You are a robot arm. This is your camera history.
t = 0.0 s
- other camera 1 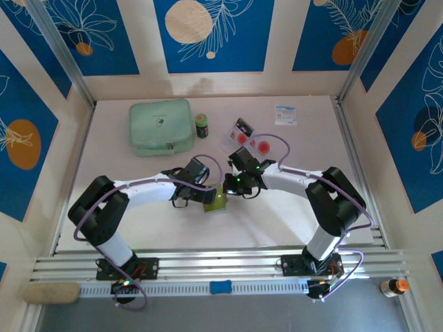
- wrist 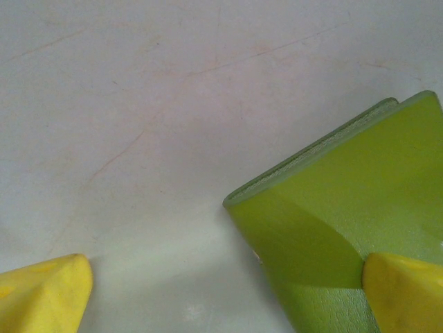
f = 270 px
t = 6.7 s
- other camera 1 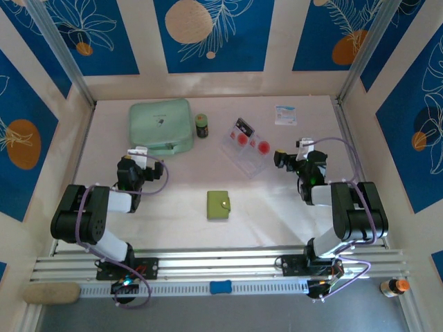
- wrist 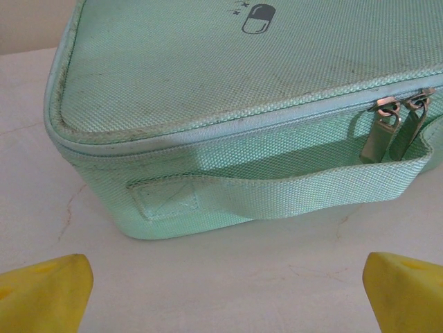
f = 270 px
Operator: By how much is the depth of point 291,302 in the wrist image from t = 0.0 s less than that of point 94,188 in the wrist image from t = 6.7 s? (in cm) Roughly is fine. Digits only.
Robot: 4
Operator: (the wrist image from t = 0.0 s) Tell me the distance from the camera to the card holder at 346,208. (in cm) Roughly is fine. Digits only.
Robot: 9
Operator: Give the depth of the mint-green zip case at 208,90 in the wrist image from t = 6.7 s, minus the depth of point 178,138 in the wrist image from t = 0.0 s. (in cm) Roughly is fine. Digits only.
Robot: 2
